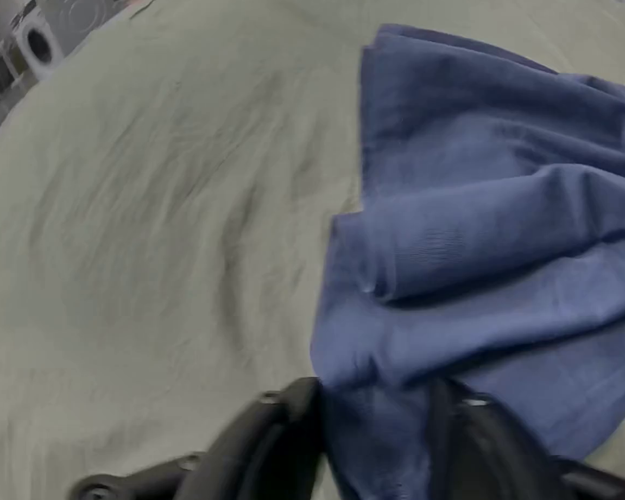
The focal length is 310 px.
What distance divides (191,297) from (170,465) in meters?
0.079

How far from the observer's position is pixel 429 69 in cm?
17.6

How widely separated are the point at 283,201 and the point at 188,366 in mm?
91

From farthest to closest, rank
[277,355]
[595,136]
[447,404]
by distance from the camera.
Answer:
[595,136]
[277,355]
[447,404]

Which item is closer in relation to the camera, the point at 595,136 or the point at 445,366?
the point at 445,366

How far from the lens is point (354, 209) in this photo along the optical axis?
14.7cm

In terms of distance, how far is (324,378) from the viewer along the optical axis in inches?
5.22

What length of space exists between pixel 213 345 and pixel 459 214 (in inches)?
4.98

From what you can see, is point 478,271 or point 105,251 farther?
point 105,251

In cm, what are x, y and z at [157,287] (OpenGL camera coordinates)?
(-8.0, -1.9, -14.8)

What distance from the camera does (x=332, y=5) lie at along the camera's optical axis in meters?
0.298

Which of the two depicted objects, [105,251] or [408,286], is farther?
[105,251]

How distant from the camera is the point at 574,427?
3.74 inches

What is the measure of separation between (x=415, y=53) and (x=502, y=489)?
0.238 m

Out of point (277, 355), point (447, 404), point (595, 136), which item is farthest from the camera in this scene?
point (595, 136)

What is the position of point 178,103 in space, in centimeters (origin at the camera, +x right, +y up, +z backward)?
(-11.8, 12.0, -23.2)

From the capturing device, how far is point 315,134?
17.8 cm

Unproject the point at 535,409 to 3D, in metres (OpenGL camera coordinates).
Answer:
(0.099, -0.076, -0.105)

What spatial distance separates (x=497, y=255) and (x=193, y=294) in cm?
14.6

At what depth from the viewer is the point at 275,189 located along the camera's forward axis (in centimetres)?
16.2

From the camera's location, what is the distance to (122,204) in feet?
0.607

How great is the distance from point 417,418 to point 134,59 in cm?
49.4

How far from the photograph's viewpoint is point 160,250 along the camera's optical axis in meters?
0.159
